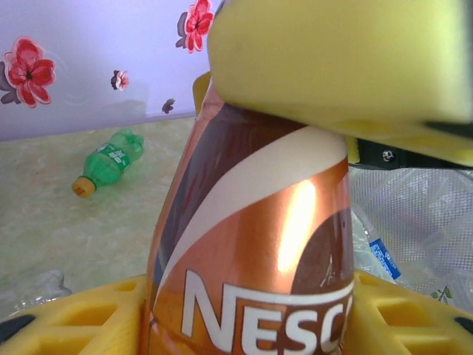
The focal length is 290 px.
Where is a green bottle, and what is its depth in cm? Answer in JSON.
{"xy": [106, 166], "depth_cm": 46.7}
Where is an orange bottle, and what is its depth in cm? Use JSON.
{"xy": [250, 264], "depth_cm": 5.7}
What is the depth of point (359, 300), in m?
0.070
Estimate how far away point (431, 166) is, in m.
0.105
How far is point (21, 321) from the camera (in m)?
0.060
